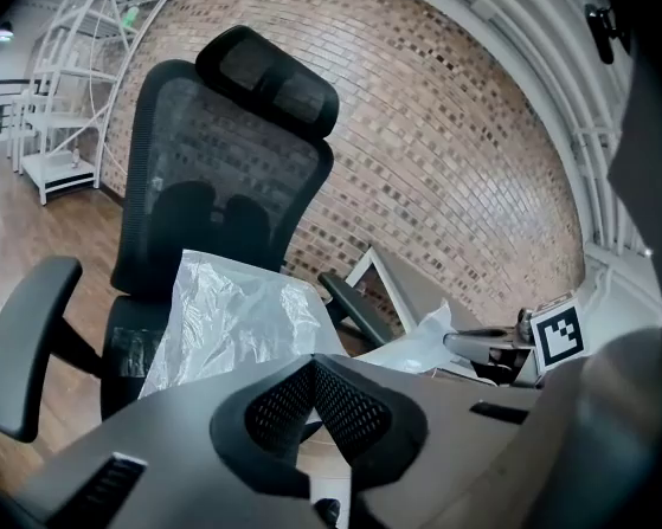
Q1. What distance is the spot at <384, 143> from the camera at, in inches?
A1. 32.9in.

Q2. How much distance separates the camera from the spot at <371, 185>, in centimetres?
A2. 93.6cm.

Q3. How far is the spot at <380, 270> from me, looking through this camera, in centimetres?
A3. 82.6cm.

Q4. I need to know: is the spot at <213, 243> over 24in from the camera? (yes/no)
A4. No.

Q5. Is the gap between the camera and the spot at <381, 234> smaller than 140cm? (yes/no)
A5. Yes.

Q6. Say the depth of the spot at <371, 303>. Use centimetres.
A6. 127.8cm.

